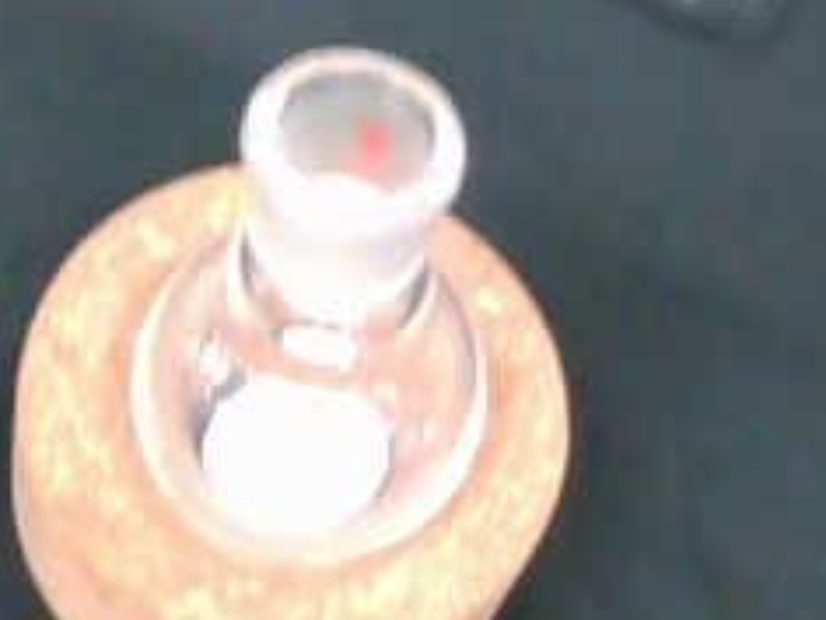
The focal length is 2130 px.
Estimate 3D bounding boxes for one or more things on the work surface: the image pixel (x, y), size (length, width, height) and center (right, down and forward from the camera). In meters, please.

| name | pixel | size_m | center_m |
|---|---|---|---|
| clear glass pear-shaped flask | [309, 387] | [0.047, 0.042, 0.087] | [-0.013, 0.009, 0.301] |

